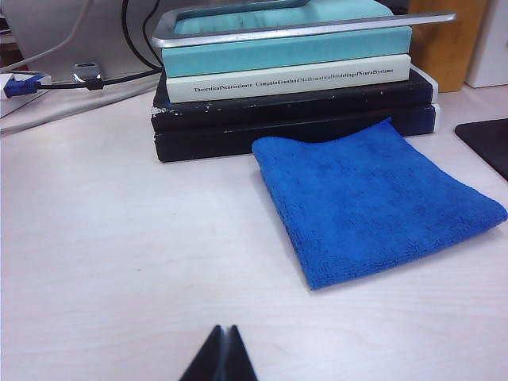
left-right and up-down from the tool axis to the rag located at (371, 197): 9.8 cm right; 7.8 cm down
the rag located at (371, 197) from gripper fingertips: 22.6 cm
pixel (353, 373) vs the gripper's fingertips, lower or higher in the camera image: lower
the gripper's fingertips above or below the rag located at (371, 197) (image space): below
